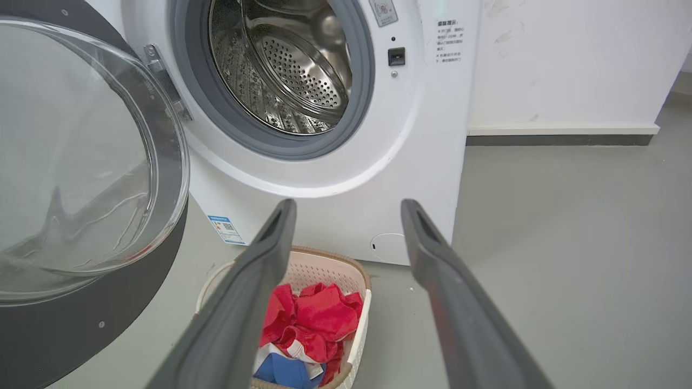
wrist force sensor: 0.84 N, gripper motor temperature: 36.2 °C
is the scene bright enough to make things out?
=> yes, it's evenly lit and bright enough to see things clearly.
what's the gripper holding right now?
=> it isn't holding anything, the fingers are apart and empty.
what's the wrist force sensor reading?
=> the wrist force sensor reads 0.84 N.
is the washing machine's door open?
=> yes, the washer door is swung wide open.
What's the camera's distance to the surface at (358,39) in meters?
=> Close to 0.353 metres.
